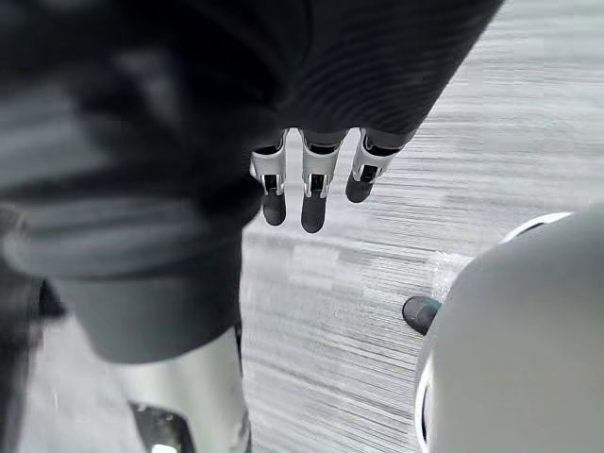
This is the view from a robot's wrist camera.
| point-to-point distance point (327, 326)–point (425, 259) (mm) | 228 |
| depth reading for point (536, 177) (mm) | 482 |
| camera distance difference point (425, 259) vs point (202, 413) (mm) | 460 |
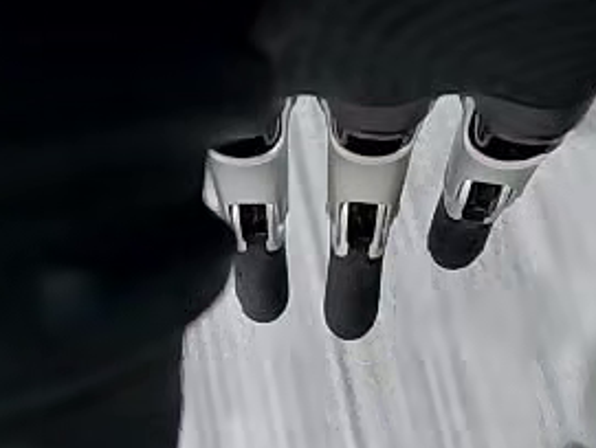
| point-to-point distance point (546, 385)–point (465, 3) (mm) | 496 |
| depth reading for point (262, 205) (mm) | 136 |
| camera distance difference point (546, 385) vs point (306, 58) (mm) | 436 |
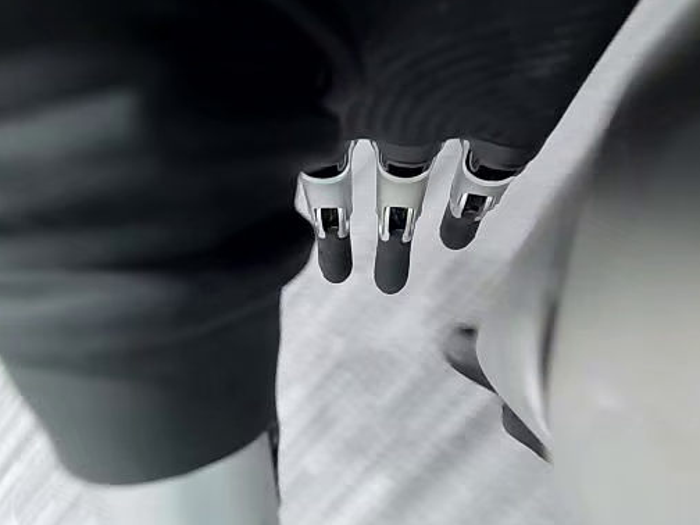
| point-to-point distance point (304, 321)–point (392, 463) (mm) | 253 |
| depth reading for point (543, 357) (mm) | 128 |
| camera distance difference point (445, 390) vs point (577, 189) (mm) | 418 |
